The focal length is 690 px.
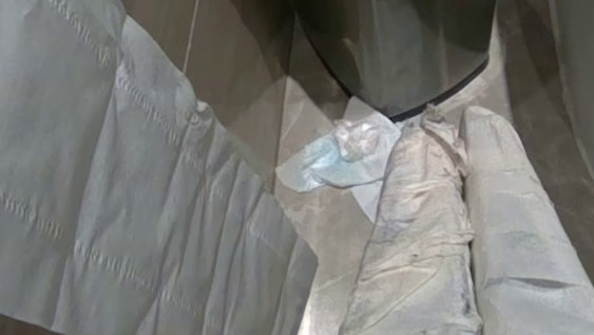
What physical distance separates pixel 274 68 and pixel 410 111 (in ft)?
0.544

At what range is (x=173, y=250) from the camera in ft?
0.848

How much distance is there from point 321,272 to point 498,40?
36.2cm

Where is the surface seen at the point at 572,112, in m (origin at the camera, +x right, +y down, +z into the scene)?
(0.323, -0.065, 0.766)

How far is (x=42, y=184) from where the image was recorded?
0.594 feet

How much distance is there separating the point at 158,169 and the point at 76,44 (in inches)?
2.40

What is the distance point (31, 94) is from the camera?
0.174 m

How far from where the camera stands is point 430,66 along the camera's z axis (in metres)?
0.732

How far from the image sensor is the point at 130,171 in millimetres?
221

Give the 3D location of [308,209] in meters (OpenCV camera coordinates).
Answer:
(0.016, 0.048, 0.792)

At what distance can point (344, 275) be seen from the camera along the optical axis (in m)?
0.746

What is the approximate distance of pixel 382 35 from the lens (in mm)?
661

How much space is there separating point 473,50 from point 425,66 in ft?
0.212

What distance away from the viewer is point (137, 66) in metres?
0.221

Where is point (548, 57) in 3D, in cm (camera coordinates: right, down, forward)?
(31.0, -13.6, 81.0)

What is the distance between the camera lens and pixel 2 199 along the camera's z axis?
0.166m

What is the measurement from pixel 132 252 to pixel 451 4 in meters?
0.505

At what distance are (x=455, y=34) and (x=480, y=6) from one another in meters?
0.038
